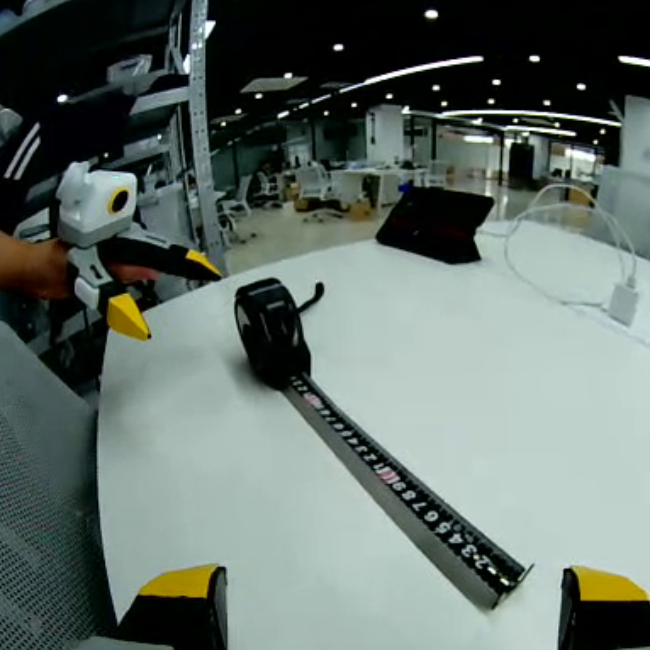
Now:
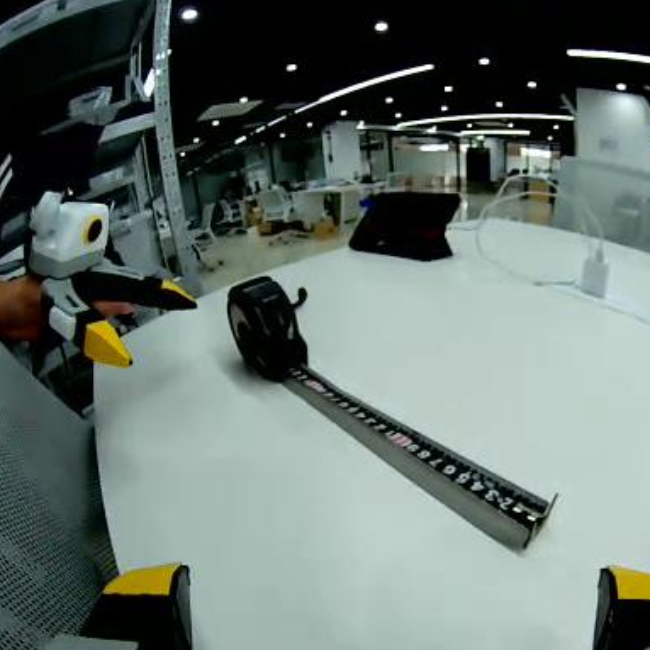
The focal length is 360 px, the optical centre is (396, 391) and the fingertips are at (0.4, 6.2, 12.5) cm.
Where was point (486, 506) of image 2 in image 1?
[460, 563]
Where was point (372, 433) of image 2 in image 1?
[361, 463]
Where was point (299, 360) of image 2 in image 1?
[302, 369]
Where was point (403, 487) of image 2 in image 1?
[382, 526]
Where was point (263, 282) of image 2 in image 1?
[271, 285]
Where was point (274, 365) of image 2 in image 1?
[275, 373]
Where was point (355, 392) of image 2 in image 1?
[351, 413]
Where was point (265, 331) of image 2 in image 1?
[268, 338]
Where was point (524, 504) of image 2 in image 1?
[499, 566]
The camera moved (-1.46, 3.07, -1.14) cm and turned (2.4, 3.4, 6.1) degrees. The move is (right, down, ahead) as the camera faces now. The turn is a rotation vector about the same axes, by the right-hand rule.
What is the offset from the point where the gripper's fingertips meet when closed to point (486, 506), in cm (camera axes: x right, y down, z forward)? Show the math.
Same point in image 1: (460, 563)
Lens distortion: too large to triangulate
Depth by eye ≈ 17.7 cm
Right of the camera ≈ 4.7 cm
Down from the camera ≈ 6.0 cm
From the fingertips = (right, down, depth) - fingertips = (4.7, 6.0, 17.7) - (0.4, 6.2, 12.5) = (4.3, -0.2, 5.2) cm
Is that point where the fingertips would close? no
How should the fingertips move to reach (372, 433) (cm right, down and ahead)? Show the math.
Same point in image 1: (361, 463)
Lens distortion: small
Corrected for the turn = (361, 463) rotated by (-2.4, -3.4, -6.1) degrees = (348, 484)
Shift in y = 484 - 433 = 51 px
Pixels from centre = 484 - 391 = 93 px
Depth = (focal length · move down - pixels from centre · move ahead) / shift = (360 · 3.07 - 93 · (-1.14)) / 51 = (1105.2 - (-106.02)) / 51 = 1211.22 / 51 = 23.7 cm
Right of the camera = (x - centre x) · depth / focal length = (372 - 396) · 23.7 / 360 = -1.6 cm
Down from the camera = (y - centre y) · depth / focal length = (433 - 391) · 23.7 / 360 = 2.8 cm
From the fingertips = (right, down, depth) - fingertips = (-1.6, 2.8, 23.7) - (0.4, 6.2, 12.5) = (-2.0, -3.4, 11.2) cm
Is that point where the fingertips would close? no
